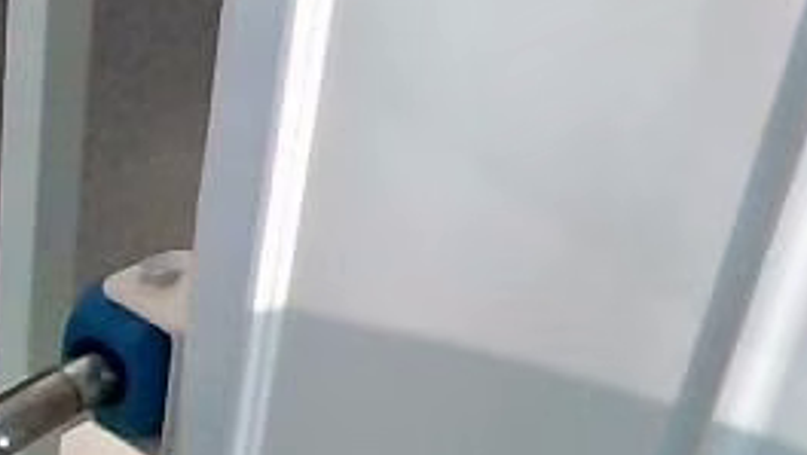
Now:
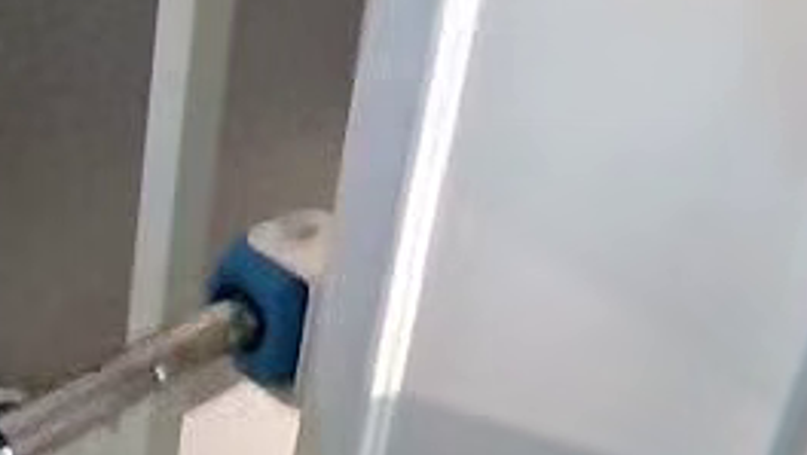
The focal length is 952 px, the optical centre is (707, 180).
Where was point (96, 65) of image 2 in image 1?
out of view
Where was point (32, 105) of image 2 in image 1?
out of view
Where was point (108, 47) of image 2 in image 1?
out of view
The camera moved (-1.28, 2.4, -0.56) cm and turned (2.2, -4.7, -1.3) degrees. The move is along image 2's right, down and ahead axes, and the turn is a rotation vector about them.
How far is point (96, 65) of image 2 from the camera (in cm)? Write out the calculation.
Match in image 1: out of view, so can't triangulate
Depth by eye ~ 61.8 cm
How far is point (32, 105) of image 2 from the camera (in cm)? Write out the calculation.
Match in image 1: out of view, so can't triangulate
Depth by eye ~ 59.7 cm
